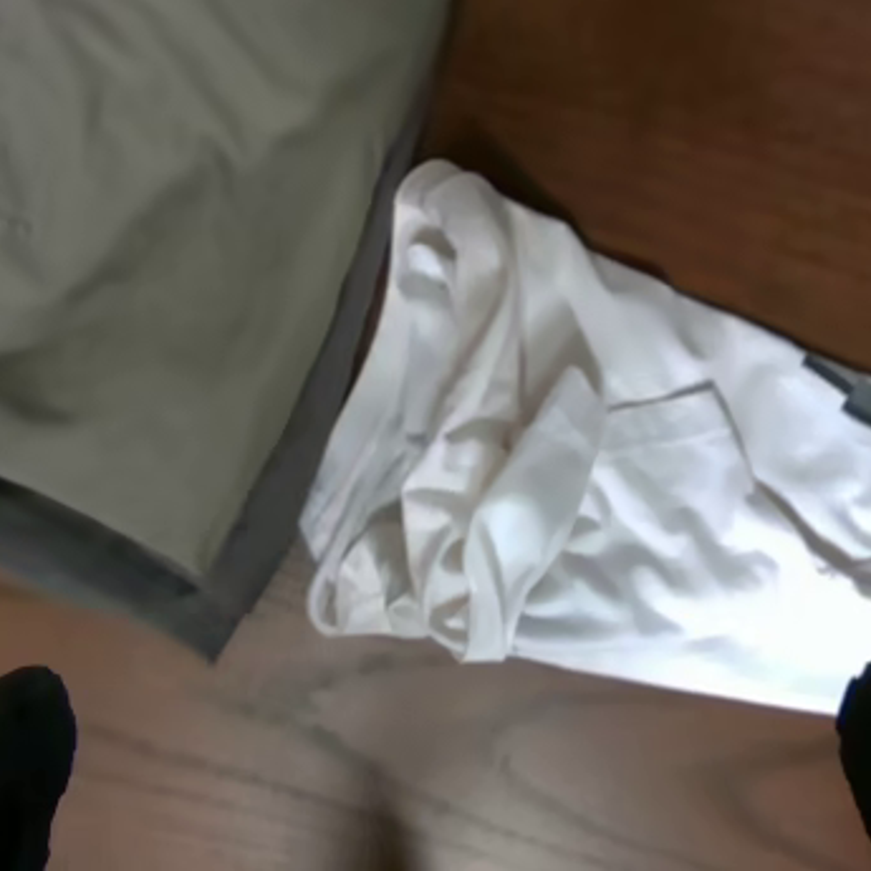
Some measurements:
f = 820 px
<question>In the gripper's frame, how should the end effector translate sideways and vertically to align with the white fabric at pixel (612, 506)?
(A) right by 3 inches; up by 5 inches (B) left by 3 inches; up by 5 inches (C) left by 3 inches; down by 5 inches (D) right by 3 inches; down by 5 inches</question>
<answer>D</answer>
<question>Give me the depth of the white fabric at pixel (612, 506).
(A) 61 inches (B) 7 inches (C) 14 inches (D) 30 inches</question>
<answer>C</answer>
